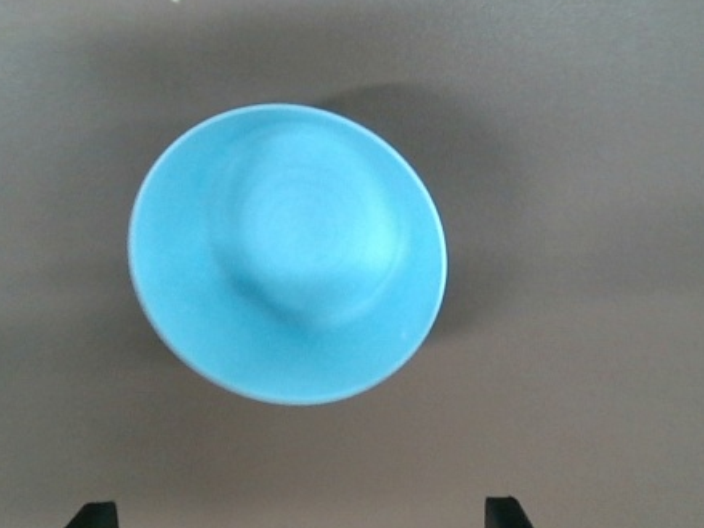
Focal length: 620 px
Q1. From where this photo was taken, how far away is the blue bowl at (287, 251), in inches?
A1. around 10.7 inches

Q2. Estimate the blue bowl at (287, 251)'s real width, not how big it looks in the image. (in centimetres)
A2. around 11.6 centimetres

